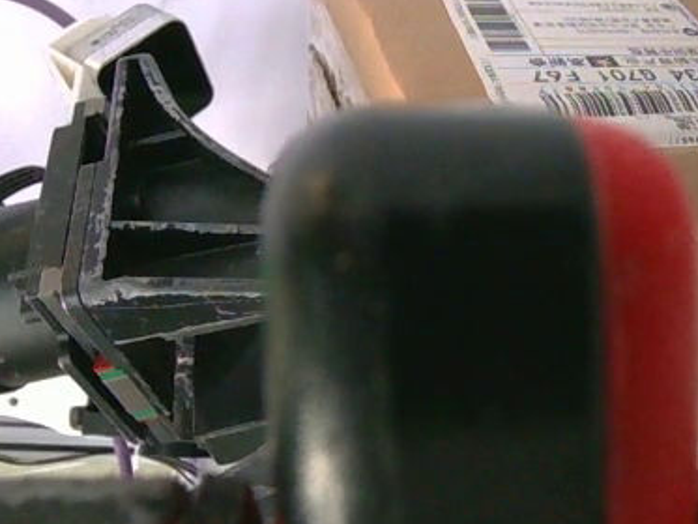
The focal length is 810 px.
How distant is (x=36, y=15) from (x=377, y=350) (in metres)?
0.682

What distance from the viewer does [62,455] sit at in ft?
2.241

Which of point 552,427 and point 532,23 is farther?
point 532,23

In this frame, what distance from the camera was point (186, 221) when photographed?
0.788 feet

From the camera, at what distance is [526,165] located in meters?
0.047

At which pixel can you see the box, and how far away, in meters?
(551, 79), 0.194 meters

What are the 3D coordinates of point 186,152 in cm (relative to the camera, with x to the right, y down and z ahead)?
(-4.7, -3.3, 24.9)

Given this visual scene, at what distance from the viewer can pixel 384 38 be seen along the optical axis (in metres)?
0.211

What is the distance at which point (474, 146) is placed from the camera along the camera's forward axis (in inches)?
1.88

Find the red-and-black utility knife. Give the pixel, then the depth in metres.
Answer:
[476,397], 0.045 metres

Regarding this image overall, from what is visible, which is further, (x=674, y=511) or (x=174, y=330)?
(x=174, y=330)

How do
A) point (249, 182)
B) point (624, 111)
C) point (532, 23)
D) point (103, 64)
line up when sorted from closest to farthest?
point (624, 111)
point (532, 23)
point (249, 182)
point (103, 64)

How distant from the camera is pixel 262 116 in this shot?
0.738 meters

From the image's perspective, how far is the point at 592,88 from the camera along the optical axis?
7.53 inches

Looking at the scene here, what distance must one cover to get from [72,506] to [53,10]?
674 mm

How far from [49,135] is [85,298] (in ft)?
1.733

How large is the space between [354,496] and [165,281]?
0.572ft

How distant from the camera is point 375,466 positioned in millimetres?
46

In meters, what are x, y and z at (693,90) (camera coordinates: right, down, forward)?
(0.086, -0.043, 0.191)
